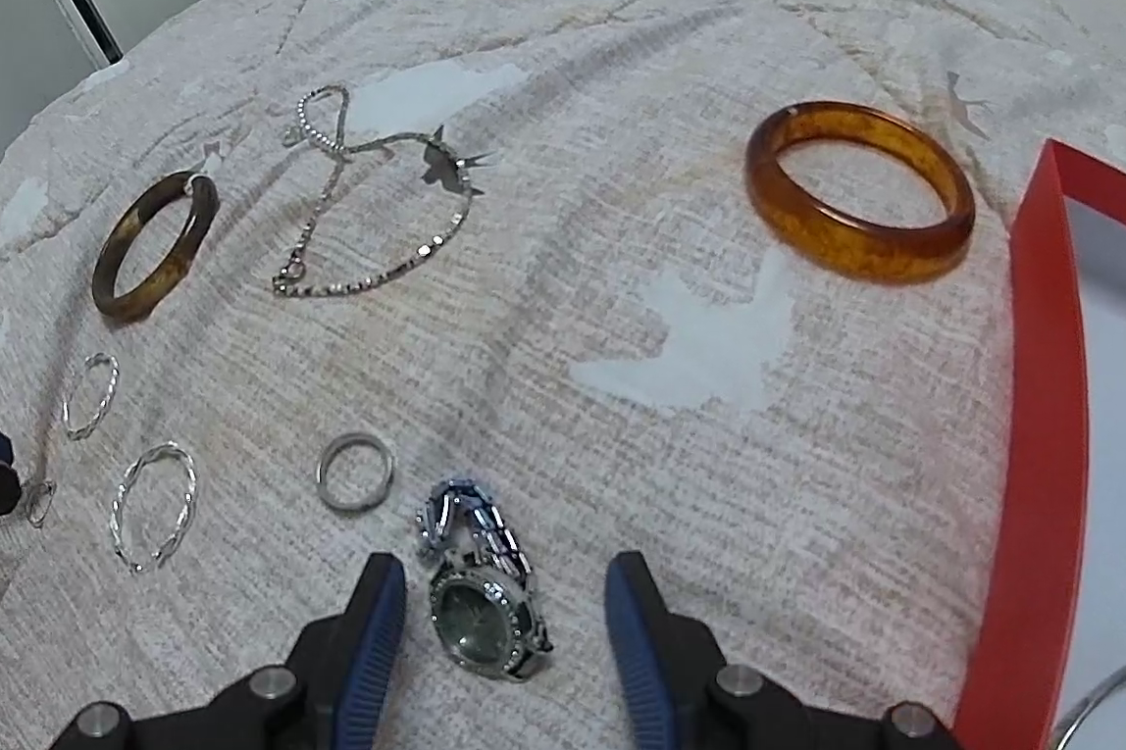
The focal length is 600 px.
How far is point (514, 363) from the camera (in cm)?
14.7
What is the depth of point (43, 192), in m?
0.321
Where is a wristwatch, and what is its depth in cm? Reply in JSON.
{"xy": [485, 610], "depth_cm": 11.5}
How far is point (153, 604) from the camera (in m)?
0.140
